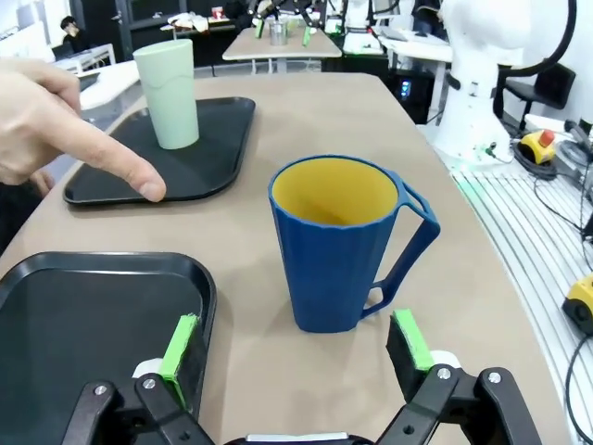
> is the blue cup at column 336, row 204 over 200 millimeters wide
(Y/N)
N
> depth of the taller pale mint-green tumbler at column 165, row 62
390 millimeters
